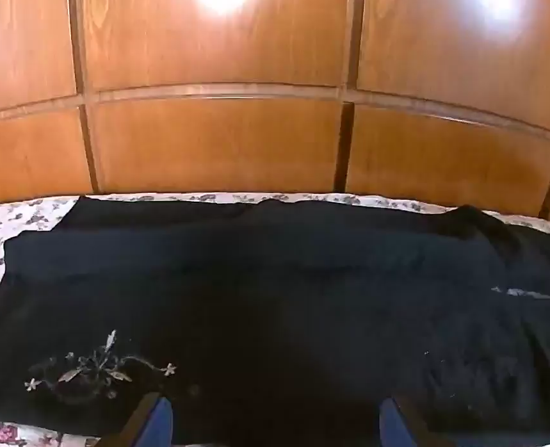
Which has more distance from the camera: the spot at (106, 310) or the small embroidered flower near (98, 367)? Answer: spot at (106, 310)
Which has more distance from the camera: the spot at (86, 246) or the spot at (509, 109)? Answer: spot at (509, 109)
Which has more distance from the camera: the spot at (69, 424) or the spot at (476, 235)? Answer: spot at (476, 235)
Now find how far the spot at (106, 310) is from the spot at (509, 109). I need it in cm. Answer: 62.2
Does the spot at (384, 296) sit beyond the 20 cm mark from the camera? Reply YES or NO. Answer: YES
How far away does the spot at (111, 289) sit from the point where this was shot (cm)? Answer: 37.2
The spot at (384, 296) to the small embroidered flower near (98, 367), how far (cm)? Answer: 27.0
